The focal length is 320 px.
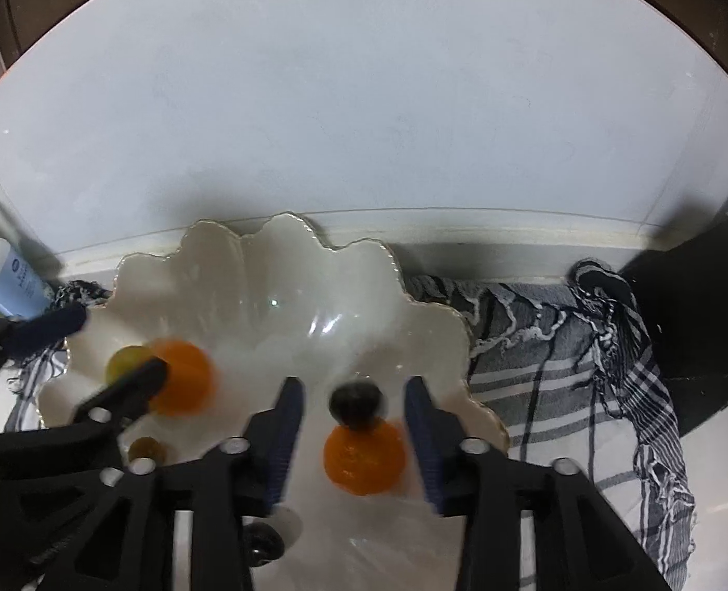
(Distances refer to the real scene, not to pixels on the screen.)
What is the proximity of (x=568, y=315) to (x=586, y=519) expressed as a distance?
0.209 metres

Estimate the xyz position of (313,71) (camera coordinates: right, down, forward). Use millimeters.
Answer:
(-25, -113, 132)

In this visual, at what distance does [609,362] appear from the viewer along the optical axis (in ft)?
0.656

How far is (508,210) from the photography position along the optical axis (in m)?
0.217

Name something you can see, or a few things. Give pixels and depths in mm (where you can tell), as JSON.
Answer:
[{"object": "blurred orange", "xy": [185, 376]}, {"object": "dark plum", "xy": [355, 402]}, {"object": "white scalloped bowl", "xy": [256, 275], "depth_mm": 210}, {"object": "checked cloth", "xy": [583, 358], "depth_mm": 209}]

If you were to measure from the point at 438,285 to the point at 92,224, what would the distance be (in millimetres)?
293

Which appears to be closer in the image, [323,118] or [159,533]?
[159,533]

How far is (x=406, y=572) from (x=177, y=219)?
279 mm

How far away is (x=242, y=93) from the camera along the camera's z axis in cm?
13.7

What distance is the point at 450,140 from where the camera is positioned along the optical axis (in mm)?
170

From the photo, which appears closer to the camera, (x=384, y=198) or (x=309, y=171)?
(x=309, y=171)

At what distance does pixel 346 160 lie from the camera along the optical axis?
0.182 metres

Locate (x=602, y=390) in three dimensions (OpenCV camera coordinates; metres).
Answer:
(0.191, 0.074, 0.195)

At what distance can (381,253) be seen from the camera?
18.3 cm

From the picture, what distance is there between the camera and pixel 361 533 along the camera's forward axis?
0.487 ft

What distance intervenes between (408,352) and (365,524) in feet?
0.348

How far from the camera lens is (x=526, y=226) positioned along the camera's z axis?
223mm
